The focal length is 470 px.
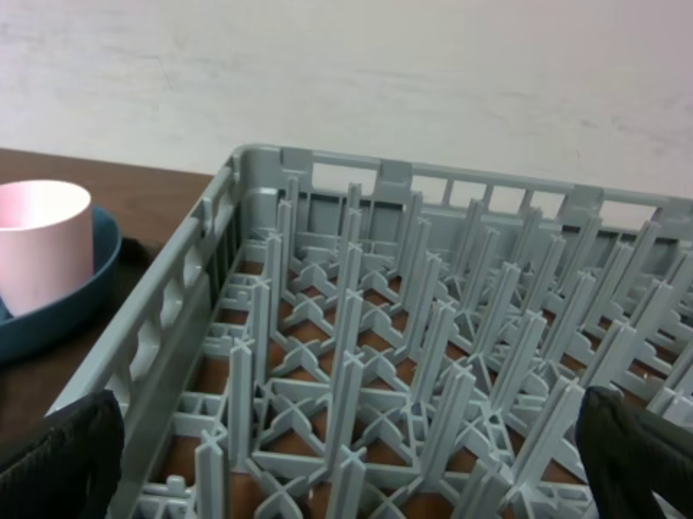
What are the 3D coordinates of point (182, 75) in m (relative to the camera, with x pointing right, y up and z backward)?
(-0.191, 0.215, -0.540)

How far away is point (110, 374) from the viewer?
0.187m

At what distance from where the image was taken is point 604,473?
0.275ft

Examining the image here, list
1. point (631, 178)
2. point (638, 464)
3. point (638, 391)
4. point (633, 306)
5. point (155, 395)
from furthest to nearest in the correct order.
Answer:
point (631, 178), point (633, 306), point (638, 391), point (155, 395), point (638, 464)

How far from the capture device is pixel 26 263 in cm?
28.9

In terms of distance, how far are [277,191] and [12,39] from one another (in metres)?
0.391

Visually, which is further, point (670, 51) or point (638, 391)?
point (670, 51)

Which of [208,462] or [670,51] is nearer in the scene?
[208,462]

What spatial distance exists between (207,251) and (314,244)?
14.6cm

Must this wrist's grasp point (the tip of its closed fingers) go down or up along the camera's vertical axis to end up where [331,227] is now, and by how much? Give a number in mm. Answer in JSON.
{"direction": "up", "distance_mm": 66}

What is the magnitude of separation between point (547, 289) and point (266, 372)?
249mm

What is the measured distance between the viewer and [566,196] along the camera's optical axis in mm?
423

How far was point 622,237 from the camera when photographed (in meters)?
0.446

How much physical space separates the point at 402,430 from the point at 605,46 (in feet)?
1.532

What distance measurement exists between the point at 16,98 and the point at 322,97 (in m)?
0.380

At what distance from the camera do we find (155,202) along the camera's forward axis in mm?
517

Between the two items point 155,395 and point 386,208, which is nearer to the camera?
point 155,395

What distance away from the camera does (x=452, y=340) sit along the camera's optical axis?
1.240ft

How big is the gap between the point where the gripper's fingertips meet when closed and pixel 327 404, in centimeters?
20.5

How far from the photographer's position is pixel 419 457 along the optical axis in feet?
0.898

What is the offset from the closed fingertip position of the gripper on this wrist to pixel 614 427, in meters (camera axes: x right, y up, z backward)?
(0.048, 0.005, 0.014)

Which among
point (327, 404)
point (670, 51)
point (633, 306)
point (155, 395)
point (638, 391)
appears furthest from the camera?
point (670, 51)

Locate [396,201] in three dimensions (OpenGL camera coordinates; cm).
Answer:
(4.7, 5.5, -44.2)

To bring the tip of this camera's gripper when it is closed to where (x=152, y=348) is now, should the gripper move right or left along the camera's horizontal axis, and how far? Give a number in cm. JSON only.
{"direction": "left", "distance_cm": 9.9}

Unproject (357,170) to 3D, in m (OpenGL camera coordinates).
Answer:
(0.013, 0.112, -0.592)

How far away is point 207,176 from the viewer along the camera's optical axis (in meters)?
0.596

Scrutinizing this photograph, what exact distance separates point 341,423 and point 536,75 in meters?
0.455
